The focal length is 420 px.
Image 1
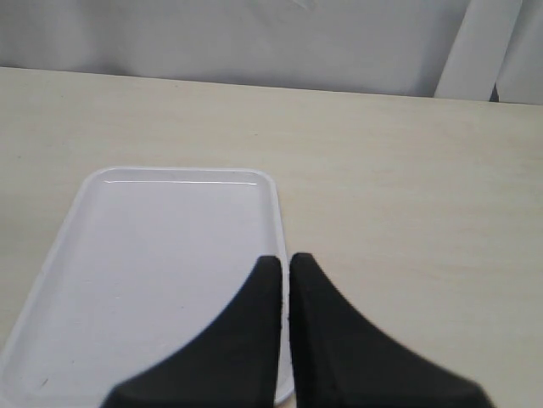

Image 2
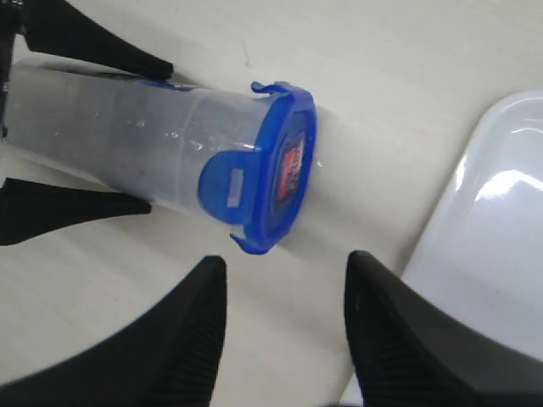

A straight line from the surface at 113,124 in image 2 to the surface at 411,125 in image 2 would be 17 cm long.
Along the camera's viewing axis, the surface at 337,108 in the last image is 26 cm out.
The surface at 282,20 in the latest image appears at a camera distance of 27 cm.
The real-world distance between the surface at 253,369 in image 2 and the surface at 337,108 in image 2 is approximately 18 cm.
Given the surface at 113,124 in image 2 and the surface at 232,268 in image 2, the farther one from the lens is the surface at 232,268 in image 2.
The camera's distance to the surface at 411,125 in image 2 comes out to 25 cm.
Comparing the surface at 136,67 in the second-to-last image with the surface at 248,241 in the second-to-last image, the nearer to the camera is the surface at 248,241 in the second-to-last image.
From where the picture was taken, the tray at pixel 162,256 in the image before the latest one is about 38 cm away.
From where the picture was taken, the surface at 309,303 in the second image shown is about 27 cm away.
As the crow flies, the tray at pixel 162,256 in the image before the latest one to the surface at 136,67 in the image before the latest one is 42 cm.
